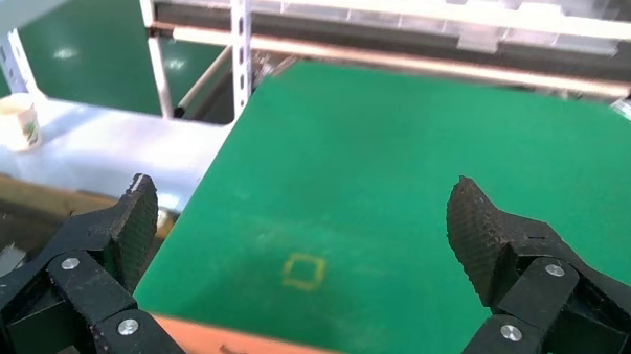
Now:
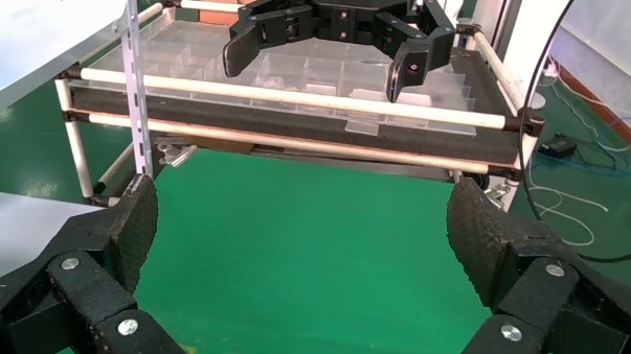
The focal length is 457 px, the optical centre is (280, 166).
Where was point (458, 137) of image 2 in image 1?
[594, 56]
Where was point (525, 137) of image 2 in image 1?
out of view
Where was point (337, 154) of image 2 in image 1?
[444, 74]
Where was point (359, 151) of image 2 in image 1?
[473, 70]
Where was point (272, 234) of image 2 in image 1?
[391, 148]
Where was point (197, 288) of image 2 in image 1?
[315, 200]
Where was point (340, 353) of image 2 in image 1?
hidden
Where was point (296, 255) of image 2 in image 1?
[421, 171]
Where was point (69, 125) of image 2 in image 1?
[152, 43]
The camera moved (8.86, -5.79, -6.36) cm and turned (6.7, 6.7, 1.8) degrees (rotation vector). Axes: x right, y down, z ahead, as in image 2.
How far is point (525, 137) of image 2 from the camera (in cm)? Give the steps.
In image 1: out of view, so can't triangulate
Estimated depth: about 90.4 cm
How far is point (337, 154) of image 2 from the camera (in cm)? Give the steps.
In image 1: (444, 74)
Lens distortion: small
Without the rotation = (444, 74) rotated by (-6.7, -6.7, -1.8) degrees = (382, 127)
Disparity in x = 382 - 337 = 45 px
Pixels from centre = 382 - 280 = 102 px
Depth = (focal length * move right - pixels from centre * move ahead) / disparity = (457 * 8.86 - 102 * (-6.36)) / 45 = (4049.02 - (-648.72)) / 45 = 4697.74 / 45 = 104.4 cm
